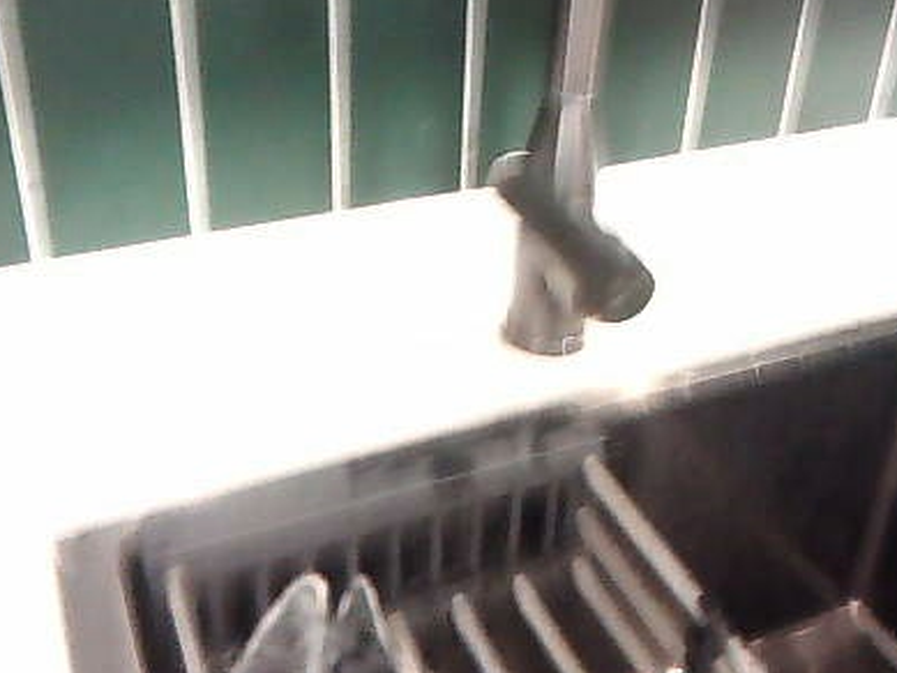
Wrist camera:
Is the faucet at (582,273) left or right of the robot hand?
right
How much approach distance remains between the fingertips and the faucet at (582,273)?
33.3 cm
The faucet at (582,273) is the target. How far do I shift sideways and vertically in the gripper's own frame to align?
right by 7.2 cm and down by 17.5 cm
